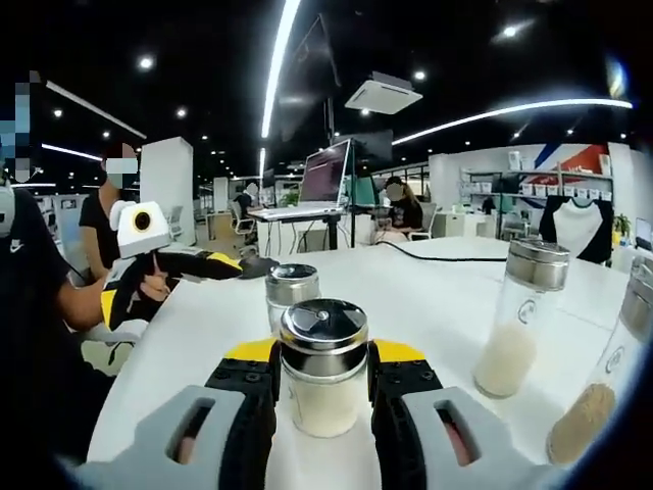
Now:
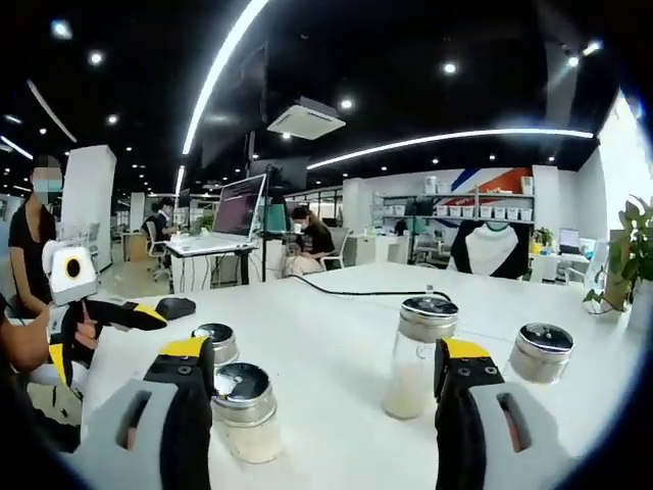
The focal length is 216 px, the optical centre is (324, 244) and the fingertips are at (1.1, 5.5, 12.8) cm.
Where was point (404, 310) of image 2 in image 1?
[514, 245]
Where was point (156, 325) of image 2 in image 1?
[231, 273]
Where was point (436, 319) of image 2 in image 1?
[548, 254]
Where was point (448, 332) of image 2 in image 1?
[560, 276]
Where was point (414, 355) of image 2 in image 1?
[515, 319]
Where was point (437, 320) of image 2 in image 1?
[549, 255]
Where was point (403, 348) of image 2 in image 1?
[508, 301]
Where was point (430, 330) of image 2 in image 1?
[541, 268]
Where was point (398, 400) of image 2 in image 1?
[494, 373]
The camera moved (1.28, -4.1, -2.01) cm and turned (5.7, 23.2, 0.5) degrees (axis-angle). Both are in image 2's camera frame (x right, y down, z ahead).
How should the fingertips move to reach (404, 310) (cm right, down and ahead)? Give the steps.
Match in image 1: (514, 245)
Lens distortion: too large to triangulate
Estimated depth: about 16.4 cm
Right of the camera: about 6.6 cm
Down from the camera: about 5.5 cm
From the fingertips = (right, down, depth) - fingertips = (6.6, 5.5, 16.4) - (1.1, 5.5, 12.8) = (5.5, 0.0, 3.6) cm
Between the fingers? no
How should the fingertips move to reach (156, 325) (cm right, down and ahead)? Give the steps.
Match in image 1: (231, 273)
Lens distortion: too large to triangulate
Estimated depth: about 17.6 cm
Right of the camera: about -19.0 cm
Down from the camera: about 9.1 cm
From the fingertips = (right, down, depth) - fingertips = (-19.0, 9.1, 17.6) - (1.1, 5.5, 12.8) = (-20.1, 3.6, 4.8) cm
Between the fingers? no
